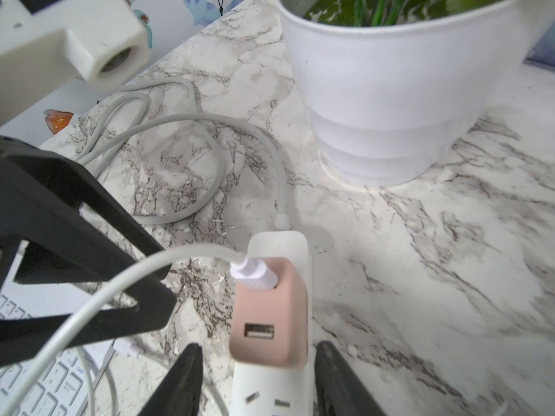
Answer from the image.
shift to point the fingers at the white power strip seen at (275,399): Right by 1.1 cm, down by 4.2 cm.
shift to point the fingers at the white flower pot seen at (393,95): Right by 6.2 cm, up by 8.5 cm.
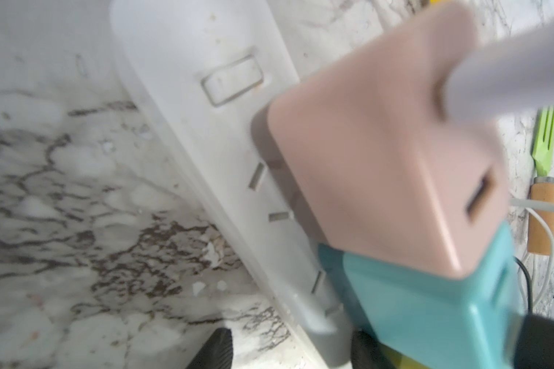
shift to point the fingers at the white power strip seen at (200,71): Left by 2.8 cm, up by 8.7 cm.
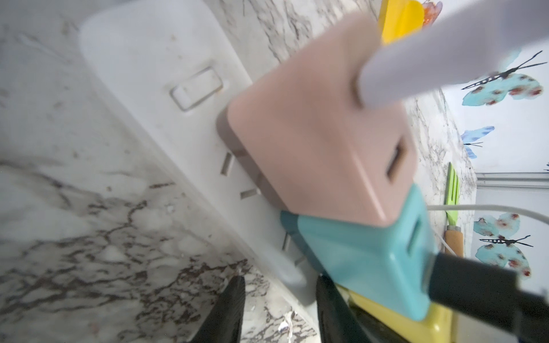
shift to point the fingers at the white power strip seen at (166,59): Left by 4.4 cm, up by 9.2 cm.
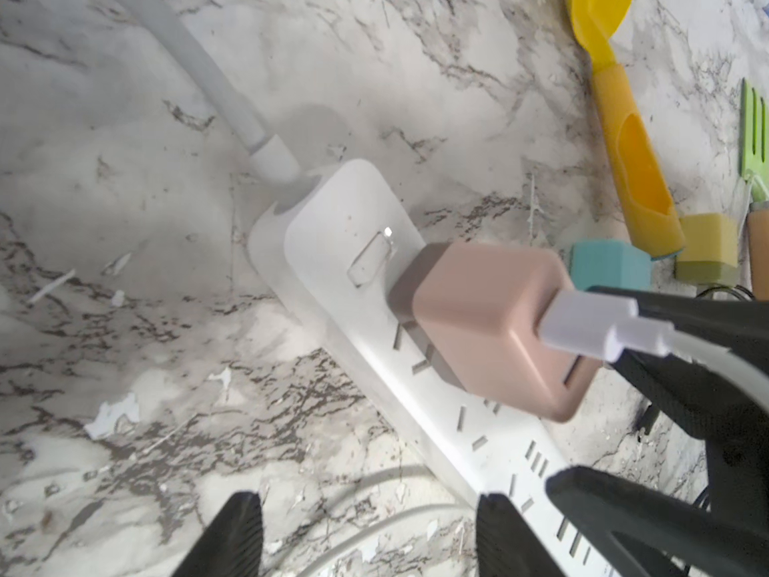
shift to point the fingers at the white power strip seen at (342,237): Left by 0.6 cm, up by 3.5 cm.
